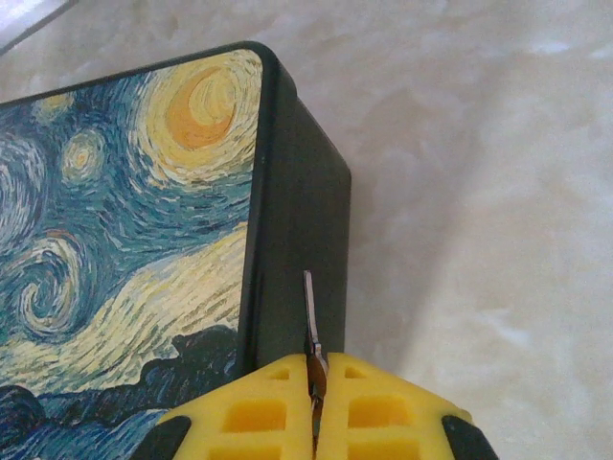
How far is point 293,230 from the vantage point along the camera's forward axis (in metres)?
0.11

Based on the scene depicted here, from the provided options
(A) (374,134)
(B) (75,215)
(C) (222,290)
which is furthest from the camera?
(A) (374,134)

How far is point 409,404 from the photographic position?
6.7cm

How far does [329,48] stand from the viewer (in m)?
0.20

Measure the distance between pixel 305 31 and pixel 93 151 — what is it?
0.468 feet

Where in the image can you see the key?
[309,310]

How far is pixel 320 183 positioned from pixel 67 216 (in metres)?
0.09

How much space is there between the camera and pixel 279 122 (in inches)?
4.16

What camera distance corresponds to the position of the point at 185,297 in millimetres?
98

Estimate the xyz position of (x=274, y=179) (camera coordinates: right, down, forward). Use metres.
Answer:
(-0.009, -0.015, 0.101)

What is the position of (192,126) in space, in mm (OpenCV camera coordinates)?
(-34, -32, 110)

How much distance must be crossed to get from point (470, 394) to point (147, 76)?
6.43 inches

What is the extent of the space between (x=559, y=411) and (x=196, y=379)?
12.6cm

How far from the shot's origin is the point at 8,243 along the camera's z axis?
0.13m

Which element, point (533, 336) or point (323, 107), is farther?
point (323, 107)

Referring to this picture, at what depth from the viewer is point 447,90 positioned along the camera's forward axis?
17.3 centimetres

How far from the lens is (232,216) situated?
0.10m

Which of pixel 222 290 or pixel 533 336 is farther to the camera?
pixel 533 336
